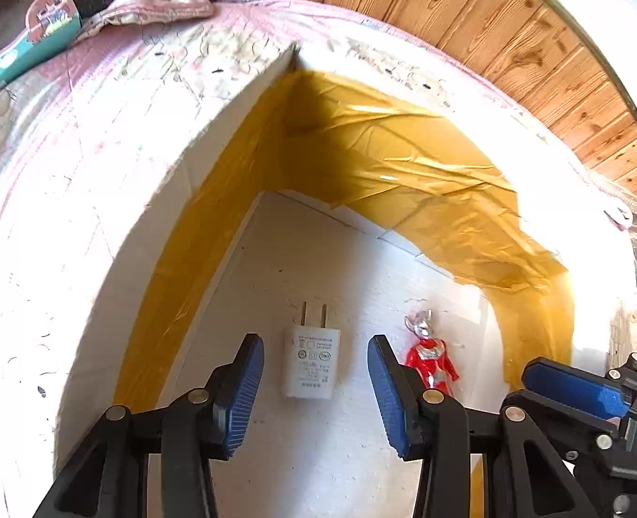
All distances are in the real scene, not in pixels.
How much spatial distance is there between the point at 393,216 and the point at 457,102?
274mm

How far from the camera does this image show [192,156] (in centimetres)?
7.2

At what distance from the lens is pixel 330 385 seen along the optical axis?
154 mm

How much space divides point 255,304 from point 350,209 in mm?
89

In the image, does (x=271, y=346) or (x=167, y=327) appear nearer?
(x=167, y=327)

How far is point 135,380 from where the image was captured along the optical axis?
0.297ft

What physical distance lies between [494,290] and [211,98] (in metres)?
0.298

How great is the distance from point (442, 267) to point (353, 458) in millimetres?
157

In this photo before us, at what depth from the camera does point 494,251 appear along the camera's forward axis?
0.547 feet

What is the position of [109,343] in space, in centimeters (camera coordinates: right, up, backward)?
(-6.1, -2.4, -6.5)

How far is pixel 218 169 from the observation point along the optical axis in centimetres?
9.2

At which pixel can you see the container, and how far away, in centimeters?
(231, 138), 8.9 centimeters

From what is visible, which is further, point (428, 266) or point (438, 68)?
point (438, 68)

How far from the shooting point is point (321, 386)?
153 millimetres

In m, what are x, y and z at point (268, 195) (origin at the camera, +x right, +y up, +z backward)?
(-0.035, 0.045, -0.198)

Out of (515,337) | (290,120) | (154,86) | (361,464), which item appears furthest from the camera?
(154,86)

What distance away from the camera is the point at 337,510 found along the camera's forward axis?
0.144 metres

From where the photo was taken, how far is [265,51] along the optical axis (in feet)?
0.831
